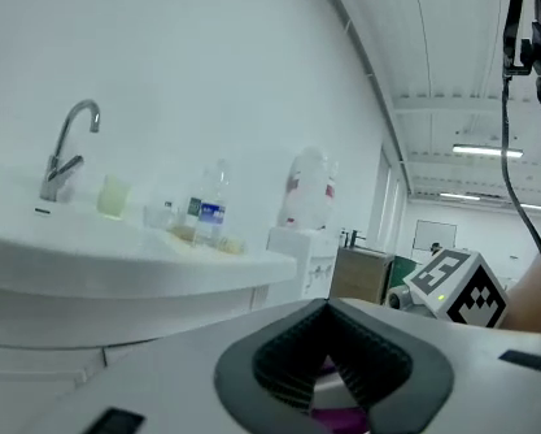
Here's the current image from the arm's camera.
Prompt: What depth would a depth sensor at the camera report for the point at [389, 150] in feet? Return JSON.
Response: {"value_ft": 9.9}

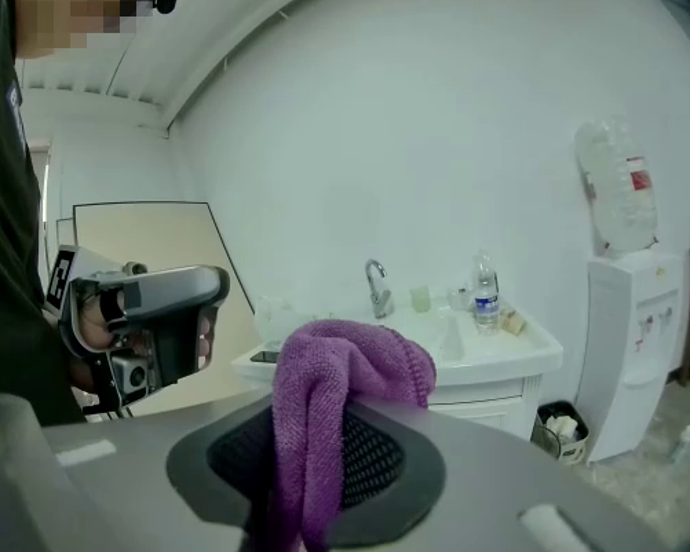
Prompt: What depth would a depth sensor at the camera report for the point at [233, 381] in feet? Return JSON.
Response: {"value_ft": 3.4}

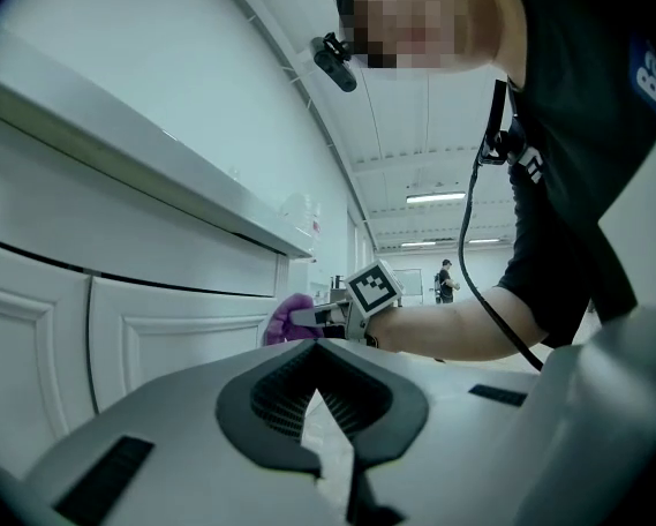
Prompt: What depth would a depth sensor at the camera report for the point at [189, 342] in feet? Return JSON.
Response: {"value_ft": 0.5}

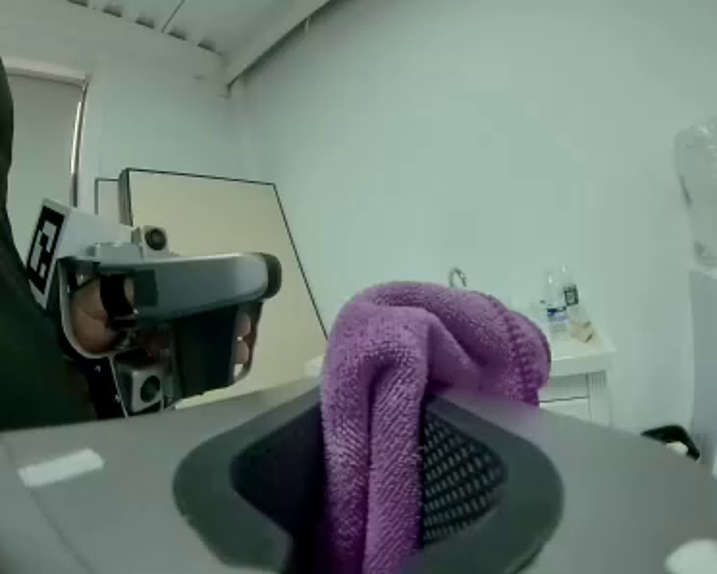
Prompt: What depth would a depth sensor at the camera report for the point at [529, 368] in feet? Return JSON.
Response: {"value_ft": 0.3}

